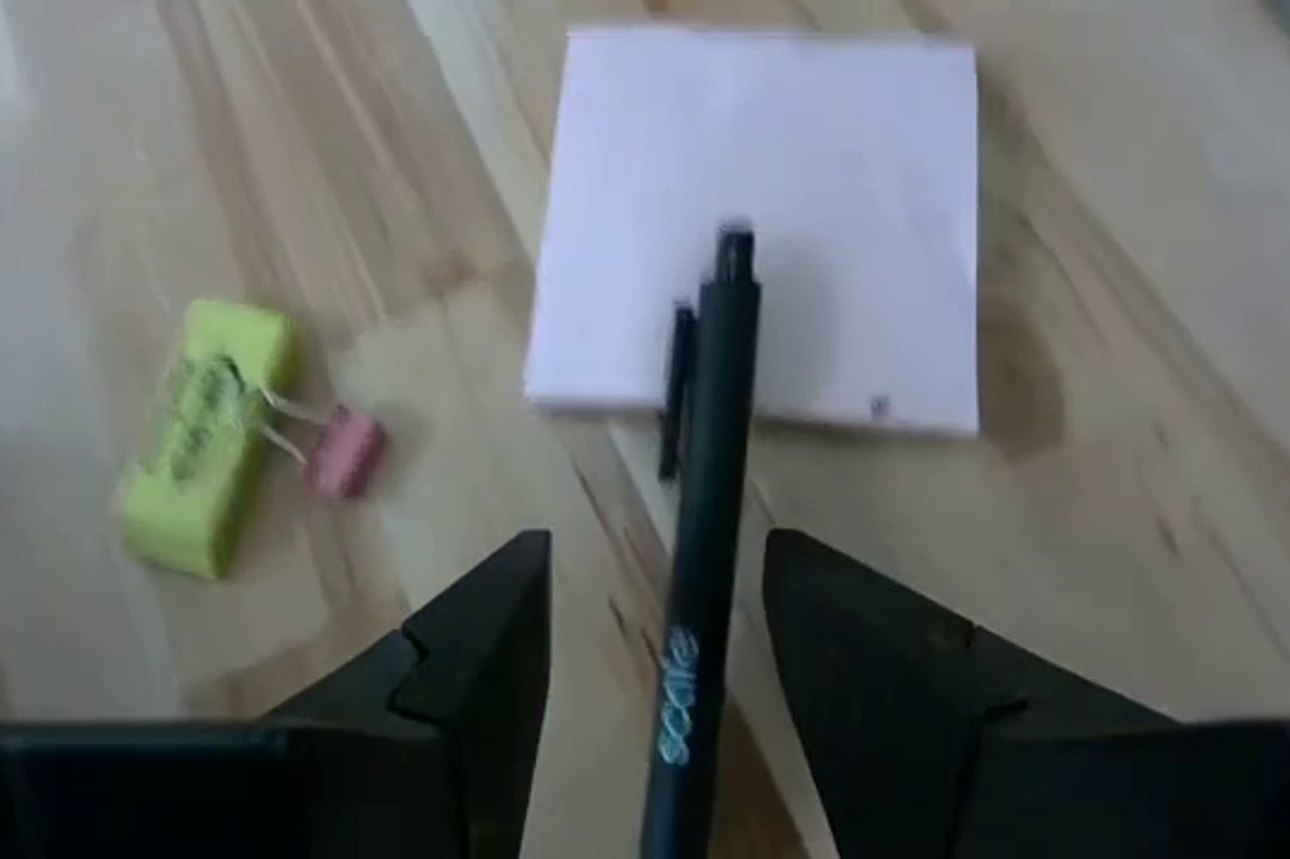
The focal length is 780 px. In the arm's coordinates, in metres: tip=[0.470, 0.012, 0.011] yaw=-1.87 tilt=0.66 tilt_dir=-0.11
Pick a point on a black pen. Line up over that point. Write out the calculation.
Black pen: pixel (707, 417)
Where the gripper would land: (672, 574)
Error right in the picture ≈ 0.005 m
Error up in the picture ≈ 0.024 m
Picture right, in the arm's axes = (cos(yaw), sin(yaw)) = (cos(-1.87), sin(-1.87)) = (-0.295, -0.956)
Picture up, in the arm's axes = (-sin(yaw), cos(yaw)) = (0.956, -0.295)
Move = error right × picture right + error up × picture up = 0.005 × (-0.295, -0.956) + 0.024 × (0.956, -0.295) = (0.021, -0.012) m
Target = tip + move = (0.470, 0.012) + (0.021, -0.012) = (0.491, 0.000) m
Distance to move = √(0.021² + (-0.012)²) = 0.024 m
Already lined up (within 0.02 m)? 0.024 ≥ 0.02, so no
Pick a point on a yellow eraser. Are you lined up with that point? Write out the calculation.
Yellow eraser: pixel (187, 477)
Where the gripper would land: (672, 574)
Error right in the picture ≈ -0.088 m
Error up in the picture ≈ 0.020 m
Picture right, in the arm's axes = (cos(yaw), sin(yaw)) = (cos(-1.87), sin(-1.87)) = (-0.295, -0.956)
Picture up, in the arm's axes = (-sin(yaw), cos(yaw)) = (0.956, -0.295)
Move = error right × picture right + error up × picture up = -0.088 × (-0.295, -0.956) + 0.020 × (0.956, -0.295) = (0.045, 0.078) m
Target = tip + move = (0.470, 0.012) + (0.045, 0.078) = (0.515, 0.090) m
Distance to move = √(0.045² + 0.078²) = 0.090 m
Lined up (within 0.02 m)? 0.090 ≥ 0.02, so no
